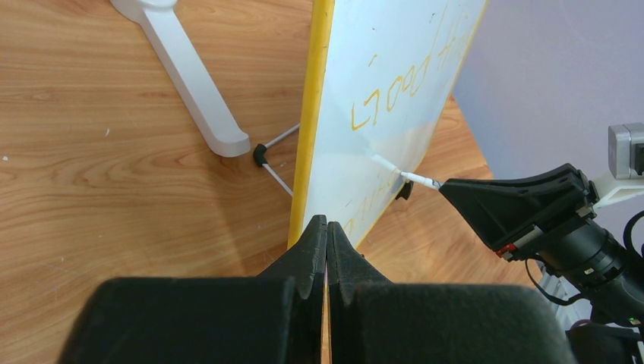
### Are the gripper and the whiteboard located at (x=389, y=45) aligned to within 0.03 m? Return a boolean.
False

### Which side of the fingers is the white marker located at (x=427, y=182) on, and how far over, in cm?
Right 11 cm.

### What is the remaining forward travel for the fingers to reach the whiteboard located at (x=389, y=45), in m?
0.08 m.

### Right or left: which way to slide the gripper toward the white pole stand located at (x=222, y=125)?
Left.

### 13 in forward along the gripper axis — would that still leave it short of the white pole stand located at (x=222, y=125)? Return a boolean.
False

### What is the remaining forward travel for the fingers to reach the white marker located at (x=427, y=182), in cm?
16 cm.

